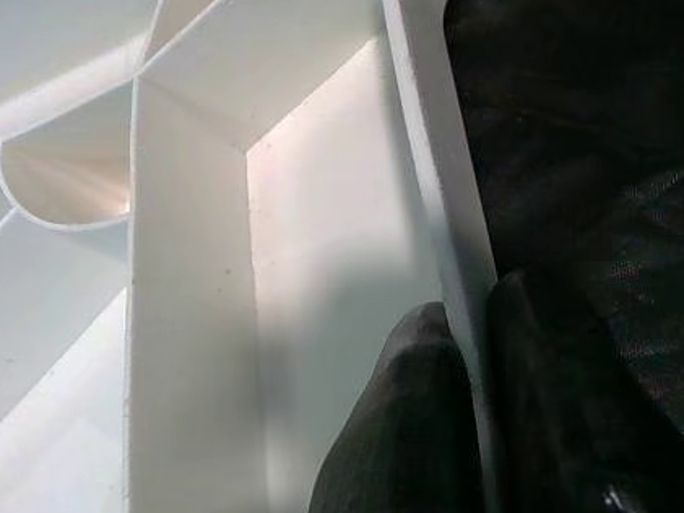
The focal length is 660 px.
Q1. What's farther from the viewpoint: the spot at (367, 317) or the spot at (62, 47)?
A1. the spot at (62, 47)

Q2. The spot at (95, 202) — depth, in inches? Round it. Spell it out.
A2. six inches

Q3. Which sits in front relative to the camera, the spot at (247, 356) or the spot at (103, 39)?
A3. the spot at (247, 356)

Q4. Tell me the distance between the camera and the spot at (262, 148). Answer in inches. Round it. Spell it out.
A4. six inches

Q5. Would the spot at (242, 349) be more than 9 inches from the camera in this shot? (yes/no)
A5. no

